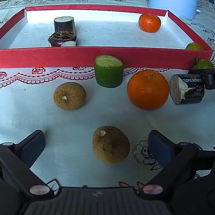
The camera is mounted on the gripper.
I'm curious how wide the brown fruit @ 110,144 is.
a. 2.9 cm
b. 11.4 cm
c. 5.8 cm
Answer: a. 2.9 cm
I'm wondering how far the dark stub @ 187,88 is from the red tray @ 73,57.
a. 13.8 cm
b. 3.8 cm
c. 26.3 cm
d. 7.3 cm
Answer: a. 13.8 cm
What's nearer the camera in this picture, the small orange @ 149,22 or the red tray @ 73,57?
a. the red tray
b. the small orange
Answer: a. the red tray
